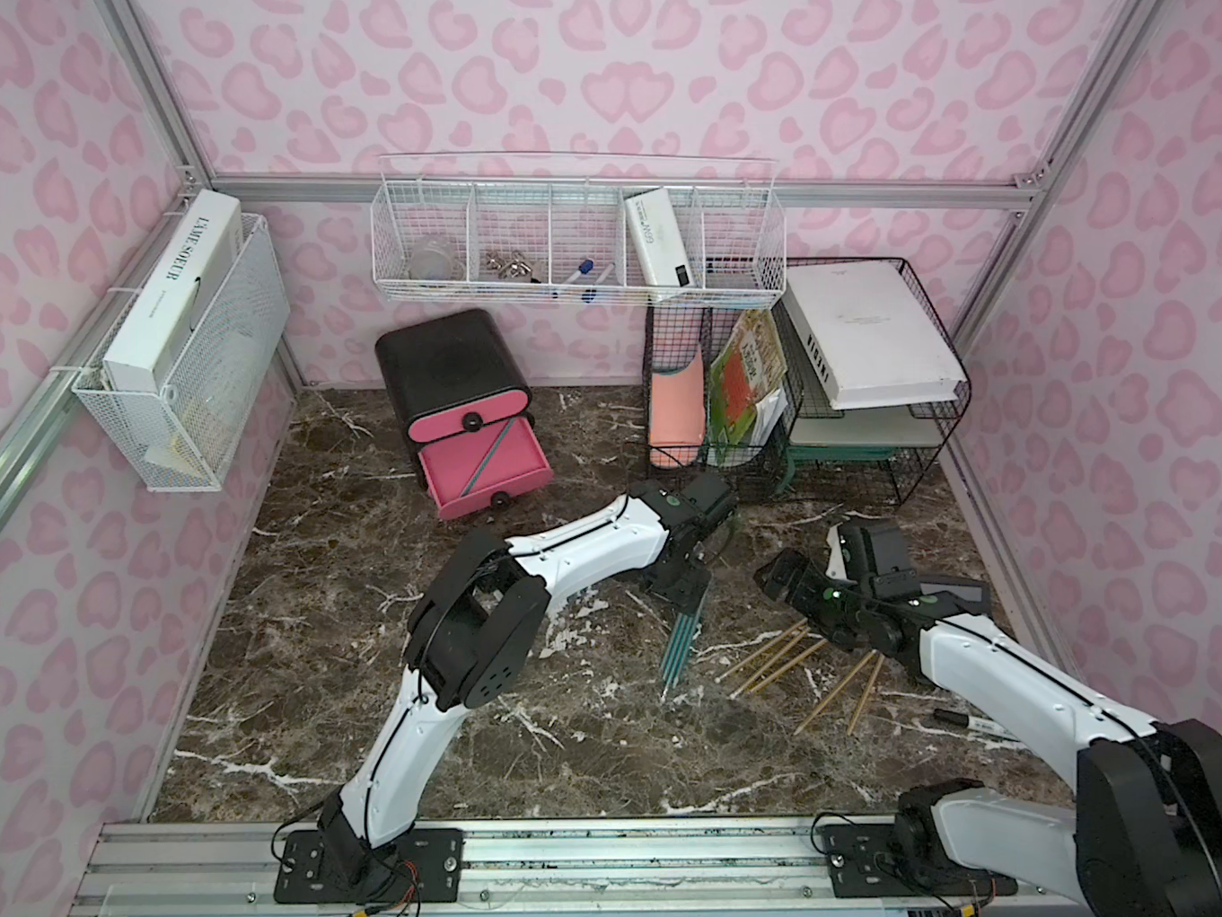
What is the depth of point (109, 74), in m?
0.796
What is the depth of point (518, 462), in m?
1.025
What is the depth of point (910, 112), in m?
0.909
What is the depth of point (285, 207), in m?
1.011
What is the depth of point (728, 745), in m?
0.833
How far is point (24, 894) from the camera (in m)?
0.675
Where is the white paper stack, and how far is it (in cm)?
(876, 343), 93.7 cm
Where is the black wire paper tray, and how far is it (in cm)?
(911, 435), 92.3 cm
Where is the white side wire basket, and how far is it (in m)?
(186, 436), 0.738 m
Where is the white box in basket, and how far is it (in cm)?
(662, 248), 93.5 cm
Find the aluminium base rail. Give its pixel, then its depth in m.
(232, 869), 0.763 m
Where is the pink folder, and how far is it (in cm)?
(676, 404), 115.0 cm
